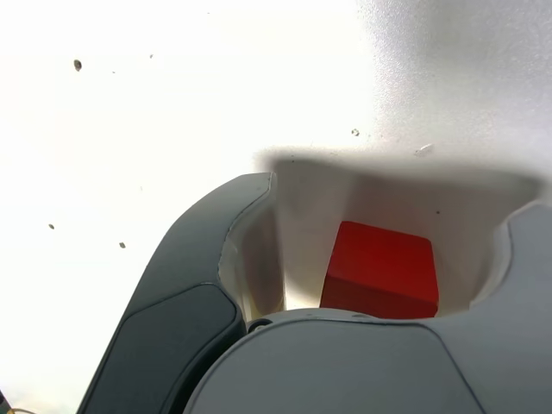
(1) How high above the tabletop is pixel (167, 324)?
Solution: 96 mm
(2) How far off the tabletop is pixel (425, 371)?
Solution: 96 mm
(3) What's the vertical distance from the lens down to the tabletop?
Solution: 133 mm
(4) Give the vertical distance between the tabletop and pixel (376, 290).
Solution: 38 mm
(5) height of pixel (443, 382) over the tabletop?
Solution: 98 mm
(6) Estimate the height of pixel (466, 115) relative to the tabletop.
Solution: 0 mm
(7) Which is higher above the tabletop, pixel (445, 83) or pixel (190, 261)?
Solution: pixel (190, 261)
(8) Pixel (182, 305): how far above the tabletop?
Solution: 91 mm
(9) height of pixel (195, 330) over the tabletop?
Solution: 96 mm
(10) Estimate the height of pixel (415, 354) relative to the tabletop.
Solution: 94 mm
